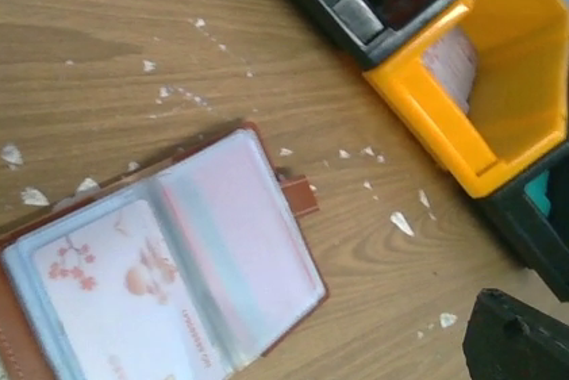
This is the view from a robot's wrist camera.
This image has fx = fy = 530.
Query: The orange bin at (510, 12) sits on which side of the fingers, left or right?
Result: From what I can see, right.
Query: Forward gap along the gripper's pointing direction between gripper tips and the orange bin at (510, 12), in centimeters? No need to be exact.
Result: About 36cm along the axis.
